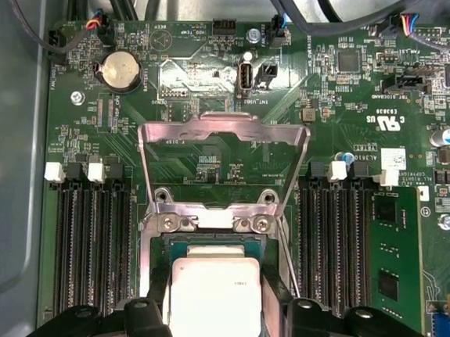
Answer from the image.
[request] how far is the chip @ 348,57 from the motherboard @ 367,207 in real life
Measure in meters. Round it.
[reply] 0.08
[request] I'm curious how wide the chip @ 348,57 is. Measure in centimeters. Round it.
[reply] 1
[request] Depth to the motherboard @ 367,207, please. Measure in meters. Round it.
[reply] 0.15
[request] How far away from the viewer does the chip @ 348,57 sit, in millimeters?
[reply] 167
